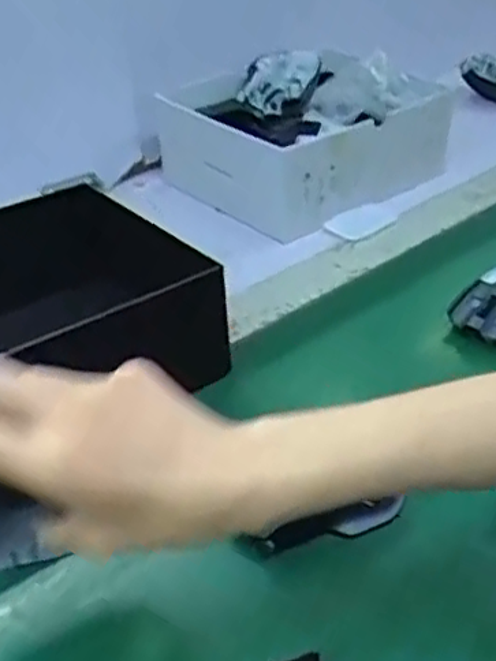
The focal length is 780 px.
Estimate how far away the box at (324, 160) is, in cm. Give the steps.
Endpoints: (159, 154), (447, 151)
Physical size ≈ 29.6 cm
Apparent size = √((447 - 159)² + (154 - 151)²) = 288 px
Depth = focal length × physical size / apparent size = 780 × 29.6 / 288 = 80.2 cm
